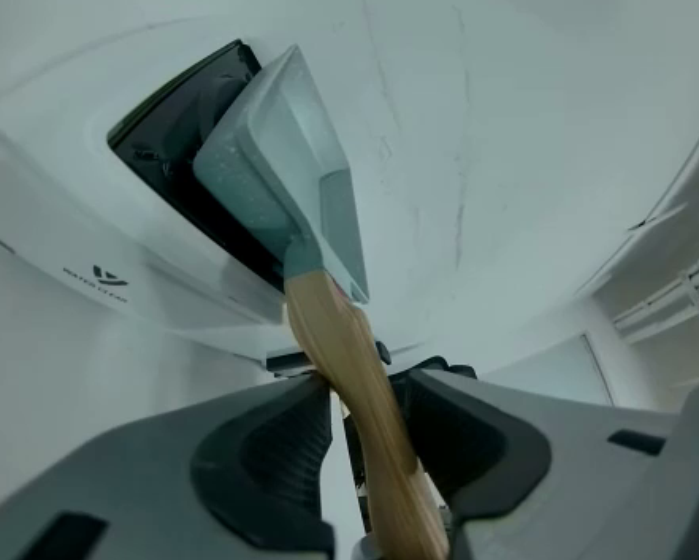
The spot at (x=333, y=78) appears at a camera distance of 0.22m.
The handle @ (x=344, y=376) lies at roughly 0.09m from the camera.
From the viewpoint of this photo, the spot at (x=552, y=335) is 1.78m away.
The segment joining the spot at (x=333, y=78) and the handle @ (x=344, y=376) has a length of 0.30m.
The distance from the camera to the spot at (x=514, y=226) comes out to 0.53m.
